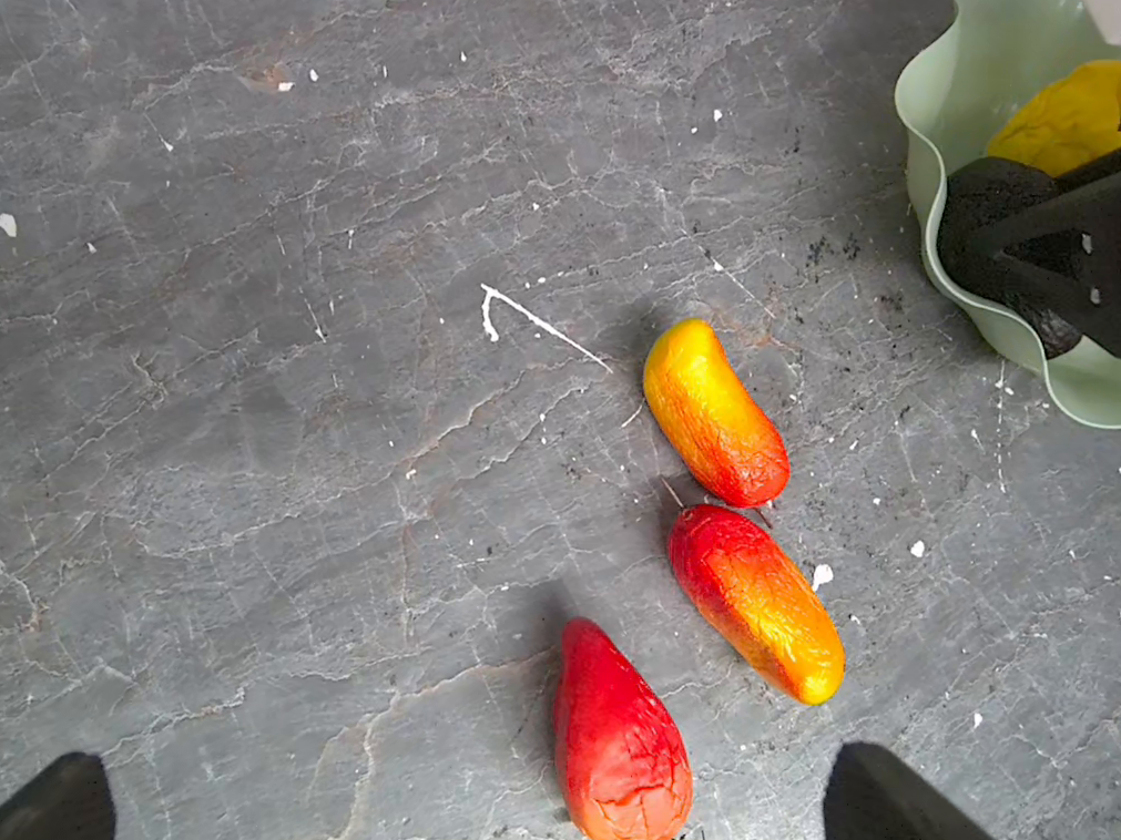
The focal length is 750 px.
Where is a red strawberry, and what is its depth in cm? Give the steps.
Pixel: (618, 736)
Endpoints: (556, 754), (672, 719)
Apparent size = sqrt((672 - 556)^2 + (754 - 719)^2) = 121 px
Physical size: about 4.3 cm
Depth = focal length * physical size / apparent size = 750 * 4.3 / 121 = 26.7 cm
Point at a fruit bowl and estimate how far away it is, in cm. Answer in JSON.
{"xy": [1017, 39], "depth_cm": 37.5}
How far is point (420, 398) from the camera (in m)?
0.319
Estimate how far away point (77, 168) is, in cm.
31.4
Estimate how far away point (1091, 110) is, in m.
0.339
